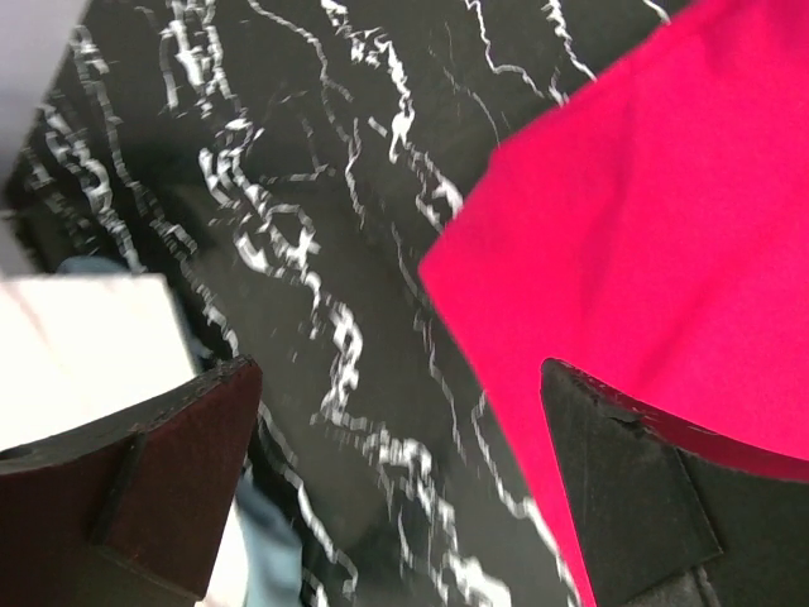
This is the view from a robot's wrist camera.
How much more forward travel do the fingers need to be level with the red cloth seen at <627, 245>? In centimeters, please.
around 5.3 cm
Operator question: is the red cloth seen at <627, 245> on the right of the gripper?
yep
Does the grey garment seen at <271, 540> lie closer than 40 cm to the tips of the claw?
yep
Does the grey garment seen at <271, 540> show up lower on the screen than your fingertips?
yep
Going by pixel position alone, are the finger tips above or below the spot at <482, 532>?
above
